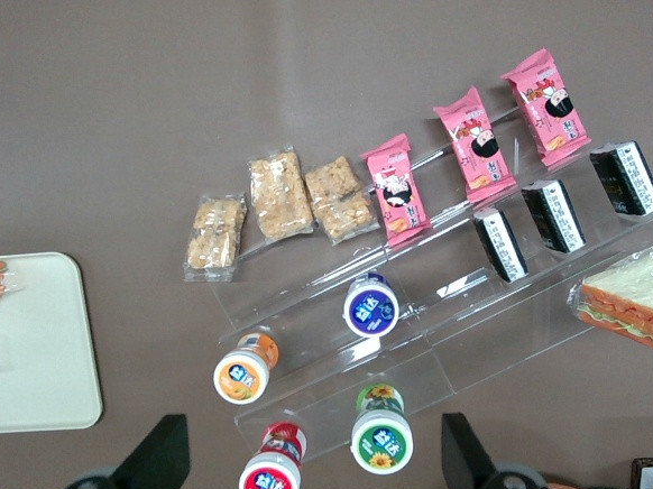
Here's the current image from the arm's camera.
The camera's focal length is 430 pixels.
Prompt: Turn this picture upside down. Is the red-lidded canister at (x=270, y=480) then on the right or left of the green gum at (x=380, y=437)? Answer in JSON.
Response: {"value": "right"}

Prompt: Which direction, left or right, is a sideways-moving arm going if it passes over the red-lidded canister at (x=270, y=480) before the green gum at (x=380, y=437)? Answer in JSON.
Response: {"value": "right"}

